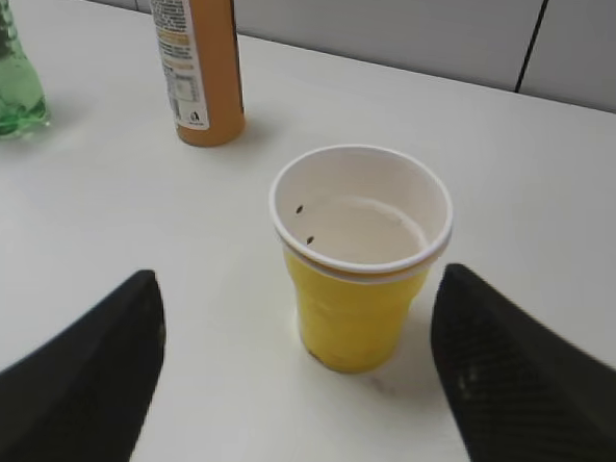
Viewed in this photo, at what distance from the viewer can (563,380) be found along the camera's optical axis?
77 millimetres

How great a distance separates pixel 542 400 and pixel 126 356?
0.071 metres

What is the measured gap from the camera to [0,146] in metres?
0.362

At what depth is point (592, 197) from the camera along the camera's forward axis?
32.0cm

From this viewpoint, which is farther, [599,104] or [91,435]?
[599,104]

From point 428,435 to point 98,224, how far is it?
0.703 ft

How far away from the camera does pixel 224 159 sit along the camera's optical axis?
1.145 ft

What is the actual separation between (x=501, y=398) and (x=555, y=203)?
0.258 meters

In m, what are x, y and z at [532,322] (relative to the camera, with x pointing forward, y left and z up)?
(0.096, -0.041, -0.017)

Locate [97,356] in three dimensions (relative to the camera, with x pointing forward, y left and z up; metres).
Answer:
(0.084, 0.034, -0.020)

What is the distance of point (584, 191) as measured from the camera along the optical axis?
323mm

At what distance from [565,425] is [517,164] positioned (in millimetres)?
299

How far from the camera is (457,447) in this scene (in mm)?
213

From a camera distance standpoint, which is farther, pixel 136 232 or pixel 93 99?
pixel 93 99

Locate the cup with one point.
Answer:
(357,256)

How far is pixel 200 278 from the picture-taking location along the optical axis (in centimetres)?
27.6

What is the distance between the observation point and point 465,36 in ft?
1.329
